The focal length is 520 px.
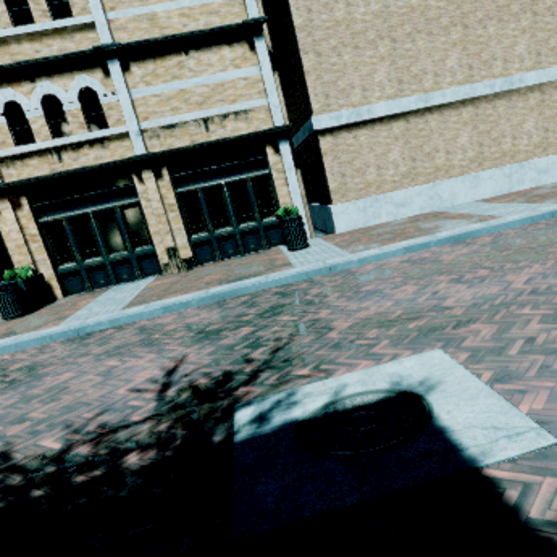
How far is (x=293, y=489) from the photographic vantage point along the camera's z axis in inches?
126

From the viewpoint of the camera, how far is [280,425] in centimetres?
416

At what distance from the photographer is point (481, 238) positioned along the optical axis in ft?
33.8

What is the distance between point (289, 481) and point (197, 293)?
8.05 m

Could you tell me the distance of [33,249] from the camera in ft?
52.5

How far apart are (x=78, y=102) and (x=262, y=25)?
5.48 meters

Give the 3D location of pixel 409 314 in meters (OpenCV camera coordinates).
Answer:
(1.67, 0.47, 6.35)

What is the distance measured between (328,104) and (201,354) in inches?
441

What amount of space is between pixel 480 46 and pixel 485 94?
4.64ft

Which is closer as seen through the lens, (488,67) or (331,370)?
(331,370)

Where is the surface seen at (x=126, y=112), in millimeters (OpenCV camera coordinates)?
(-4042, -4484, 15452)

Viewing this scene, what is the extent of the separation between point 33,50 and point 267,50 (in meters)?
6.14

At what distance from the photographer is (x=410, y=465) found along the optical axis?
3.08 m

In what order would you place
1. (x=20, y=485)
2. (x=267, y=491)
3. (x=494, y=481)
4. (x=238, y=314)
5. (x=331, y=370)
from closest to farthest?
(x=494, y=481), (x=267, y=491), (x=20, y=485), (x=331, y=370), (x=238, y=314)

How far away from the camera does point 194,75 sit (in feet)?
51.0

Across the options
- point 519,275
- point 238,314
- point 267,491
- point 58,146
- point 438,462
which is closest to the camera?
point 438,462

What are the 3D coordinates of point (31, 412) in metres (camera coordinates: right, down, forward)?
(-2.80, 1.58, 6.28)

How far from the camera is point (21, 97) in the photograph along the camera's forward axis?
15.4 metres

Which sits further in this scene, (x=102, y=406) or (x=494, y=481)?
(x=102, y=406)

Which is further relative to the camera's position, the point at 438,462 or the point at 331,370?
the point at 331,370

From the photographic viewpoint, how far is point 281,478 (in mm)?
3361

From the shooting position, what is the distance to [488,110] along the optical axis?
1619 cm

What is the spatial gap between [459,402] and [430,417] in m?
0.28
